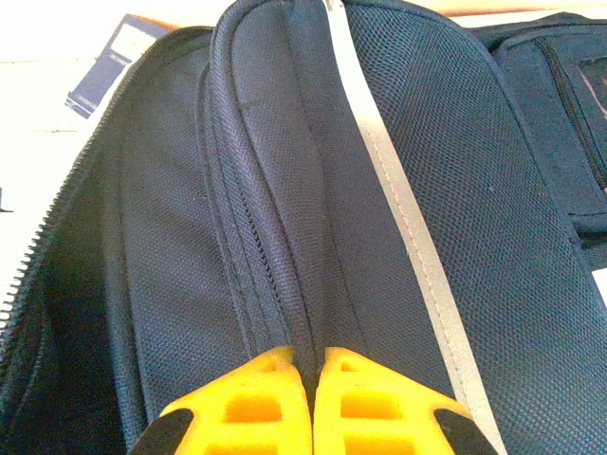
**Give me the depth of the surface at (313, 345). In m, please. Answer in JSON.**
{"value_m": 0.084}

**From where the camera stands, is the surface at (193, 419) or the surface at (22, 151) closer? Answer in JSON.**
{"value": "surface at (193, 419)"}

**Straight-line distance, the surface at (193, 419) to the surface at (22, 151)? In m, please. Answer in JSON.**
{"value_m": 0.502}

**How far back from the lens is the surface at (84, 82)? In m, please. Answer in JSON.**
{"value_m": 0.438}

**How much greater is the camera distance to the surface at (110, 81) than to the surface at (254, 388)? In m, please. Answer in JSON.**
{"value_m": 0.357}

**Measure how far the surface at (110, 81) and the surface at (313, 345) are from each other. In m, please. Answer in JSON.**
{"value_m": 0.456}

